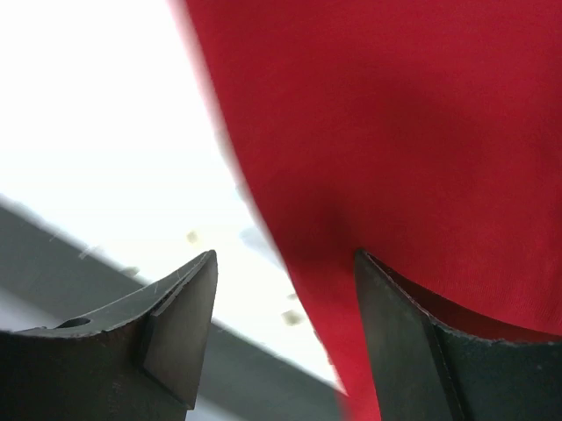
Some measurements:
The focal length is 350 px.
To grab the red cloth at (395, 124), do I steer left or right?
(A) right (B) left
A

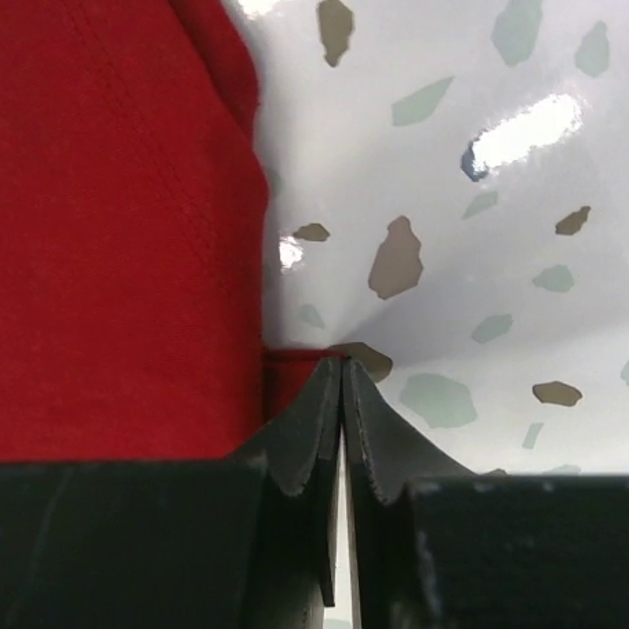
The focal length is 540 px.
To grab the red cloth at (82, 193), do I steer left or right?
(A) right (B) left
B

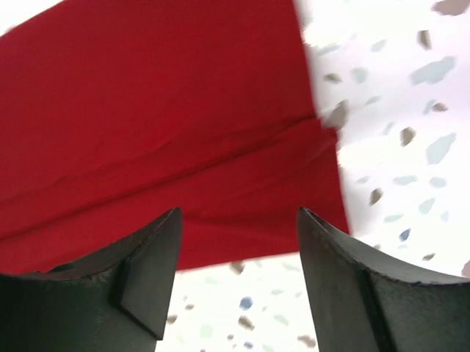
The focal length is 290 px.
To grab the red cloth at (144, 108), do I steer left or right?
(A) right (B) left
B

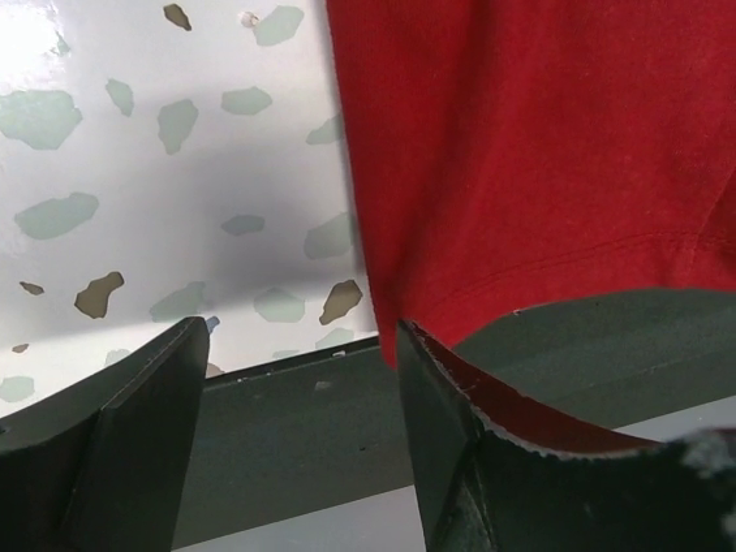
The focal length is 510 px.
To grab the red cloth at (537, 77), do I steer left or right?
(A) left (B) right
B

